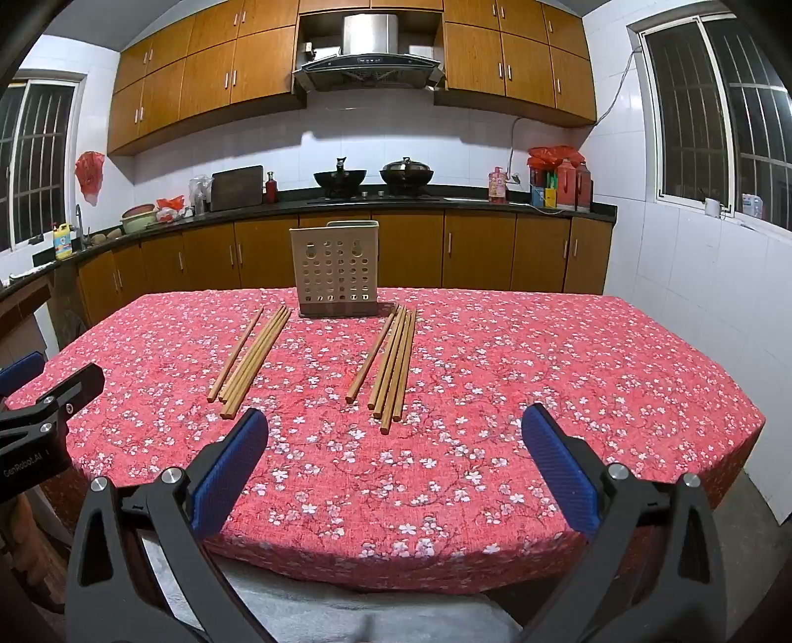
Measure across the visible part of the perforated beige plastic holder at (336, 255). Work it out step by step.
Actual span ≈ 12.7 cm
Opposite edges: (294, 269), (377, 268)
Apparent span = √((377 - 294)² + (269 - 268)²) = 83 px
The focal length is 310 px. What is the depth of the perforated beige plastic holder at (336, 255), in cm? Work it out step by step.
Depth = focal length · actual span / apparent span = 310 · 12.7 / 83 = 47.4 cm
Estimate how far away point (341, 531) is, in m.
0.165
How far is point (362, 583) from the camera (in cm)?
15.3
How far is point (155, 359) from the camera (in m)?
0.338
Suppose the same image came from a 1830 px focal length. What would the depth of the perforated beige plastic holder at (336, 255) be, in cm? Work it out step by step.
Depth = focal length · actual span / apparent span = 1830 · 12.7 / 83 = 280.0 cm
